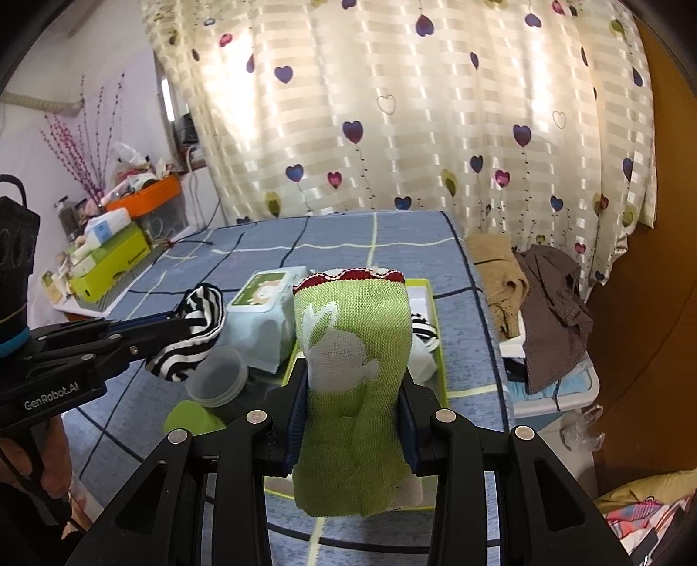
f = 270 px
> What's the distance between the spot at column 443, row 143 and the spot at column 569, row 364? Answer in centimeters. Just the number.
66.4
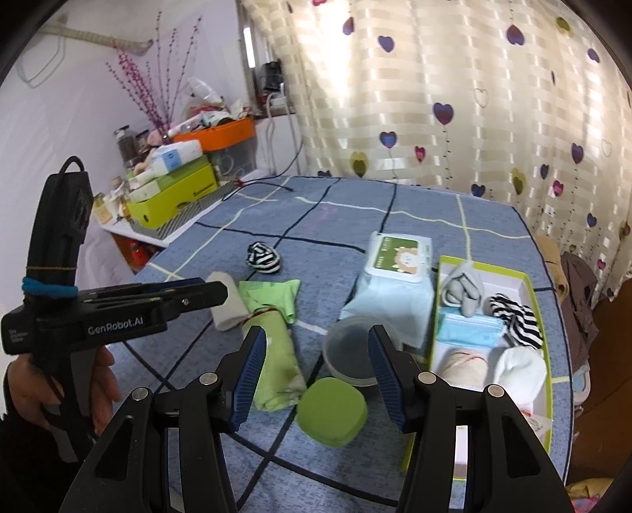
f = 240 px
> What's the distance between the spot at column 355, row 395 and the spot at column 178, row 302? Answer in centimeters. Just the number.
14.5
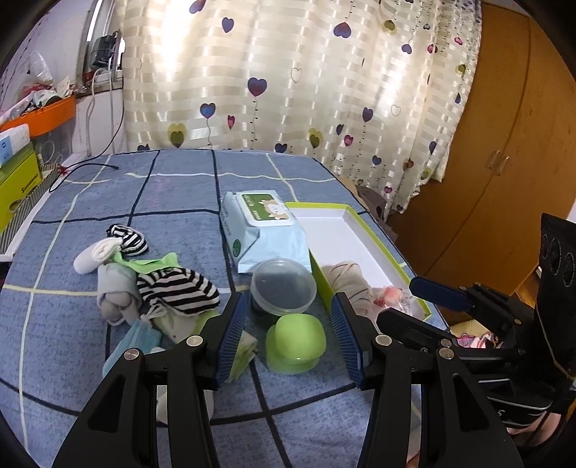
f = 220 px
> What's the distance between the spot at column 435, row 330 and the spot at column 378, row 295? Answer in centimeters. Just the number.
20.2
